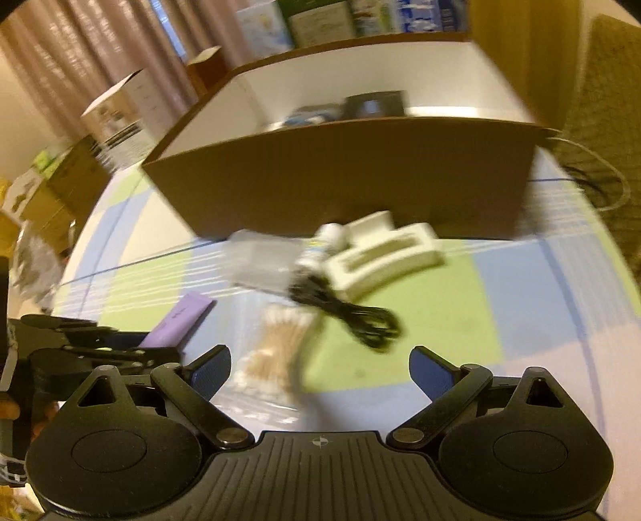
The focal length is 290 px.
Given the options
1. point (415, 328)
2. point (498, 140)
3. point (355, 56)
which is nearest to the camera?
point (498, 140)

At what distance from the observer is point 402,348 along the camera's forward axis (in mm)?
208

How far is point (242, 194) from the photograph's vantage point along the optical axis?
0.832 feet

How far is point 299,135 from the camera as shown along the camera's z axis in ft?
0.61

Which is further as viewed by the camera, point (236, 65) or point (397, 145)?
point (236, 65)

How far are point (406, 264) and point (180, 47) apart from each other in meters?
1.47

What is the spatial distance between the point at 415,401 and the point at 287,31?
482mm

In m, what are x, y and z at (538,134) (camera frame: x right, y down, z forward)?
(0.136, -0.090, 0.134)

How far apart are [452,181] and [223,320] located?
0.23 meters

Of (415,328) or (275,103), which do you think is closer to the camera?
(415,328)

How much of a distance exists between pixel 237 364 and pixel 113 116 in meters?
0.59

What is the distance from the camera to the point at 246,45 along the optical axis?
1.05m

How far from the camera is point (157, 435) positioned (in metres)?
0.05

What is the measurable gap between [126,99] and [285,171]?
501 mm

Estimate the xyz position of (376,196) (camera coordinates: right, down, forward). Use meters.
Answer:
(0.044, -0.062, 0.223)

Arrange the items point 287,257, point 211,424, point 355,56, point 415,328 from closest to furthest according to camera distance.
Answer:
point 211,424
point 415,328
point 287,257
point 355,56

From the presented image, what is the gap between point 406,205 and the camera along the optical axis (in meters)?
0.22

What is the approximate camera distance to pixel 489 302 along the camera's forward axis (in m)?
0.20

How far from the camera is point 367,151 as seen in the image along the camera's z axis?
0.616ft

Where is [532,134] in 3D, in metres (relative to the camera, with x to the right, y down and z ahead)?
(0.133, -0.089, 0.136)

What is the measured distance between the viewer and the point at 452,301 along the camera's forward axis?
216mm

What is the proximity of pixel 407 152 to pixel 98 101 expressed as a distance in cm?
65.3
